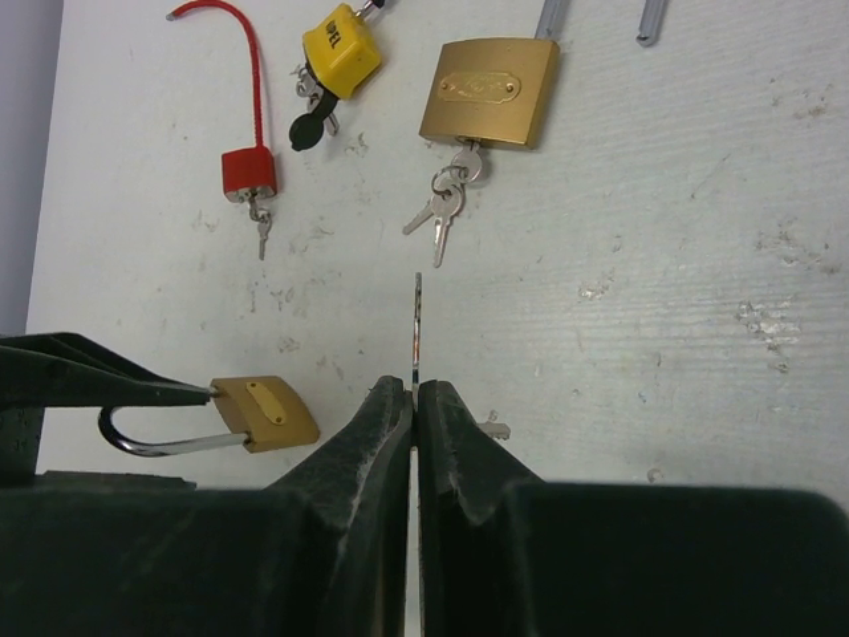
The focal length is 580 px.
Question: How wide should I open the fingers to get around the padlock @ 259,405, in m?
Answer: 0.047 meters.

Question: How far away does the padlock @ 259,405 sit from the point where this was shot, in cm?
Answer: 33.4 centimeters.

